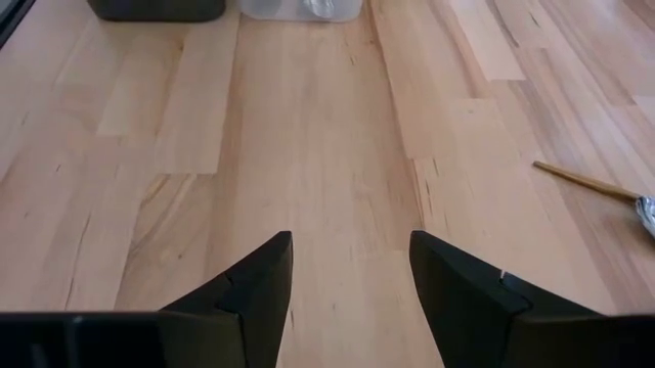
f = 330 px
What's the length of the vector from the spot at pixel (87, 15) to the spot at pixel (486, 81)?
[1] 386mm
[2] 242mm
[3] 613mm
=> [1]
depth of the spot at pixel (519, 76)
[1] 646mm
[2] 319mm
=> [2]
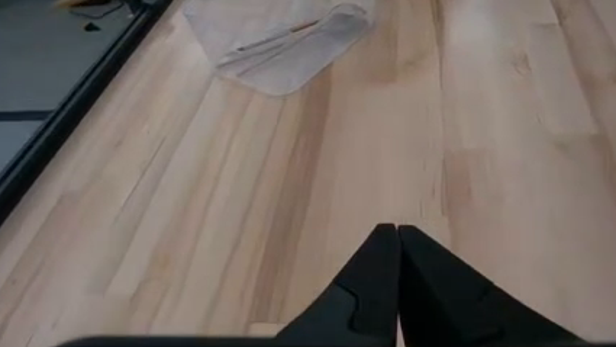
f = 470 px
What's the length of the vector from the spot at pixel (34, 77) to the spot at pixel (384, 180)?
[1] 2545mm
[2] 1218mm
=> [1]
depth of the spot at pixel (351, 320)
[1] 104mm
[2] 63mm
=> [2]
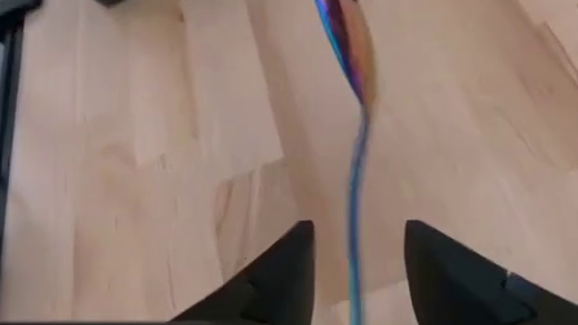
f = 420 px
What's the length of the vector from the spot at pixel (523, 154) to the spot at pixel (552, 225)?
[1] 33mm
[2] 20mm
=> [1]
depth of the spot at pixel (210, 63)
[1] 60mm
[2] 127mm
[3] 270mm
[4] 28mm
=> [3]
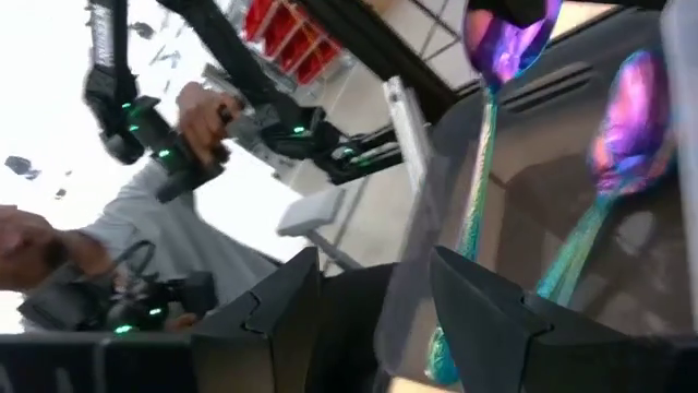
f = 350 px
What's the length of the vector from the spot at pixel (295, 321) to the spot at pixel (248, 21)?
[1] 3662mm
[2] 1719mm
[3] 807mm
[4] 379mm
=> [1]
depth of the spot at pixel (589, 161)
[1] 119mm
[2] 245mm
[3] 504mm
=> [2]
